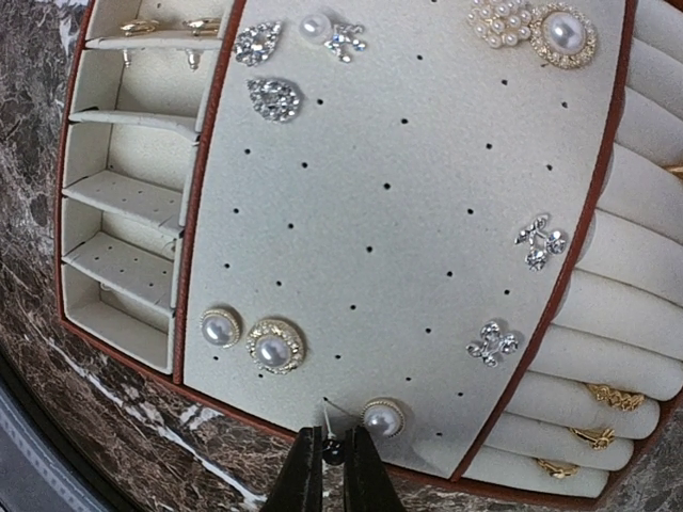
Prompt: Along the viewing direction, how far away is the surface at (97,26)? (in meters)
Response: 0.084 m

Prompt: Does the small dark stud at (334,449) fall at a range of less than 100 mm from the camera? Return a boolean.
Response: true

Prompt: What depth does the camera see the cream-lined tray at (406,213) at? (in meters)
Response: 0.076 m

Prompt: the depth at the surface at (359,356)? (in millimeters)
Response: 88 mm

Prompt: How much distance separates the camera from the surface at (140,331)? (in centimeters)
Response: 12.1 cm

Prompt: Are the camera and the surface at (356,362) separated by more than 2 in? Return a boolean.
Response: true

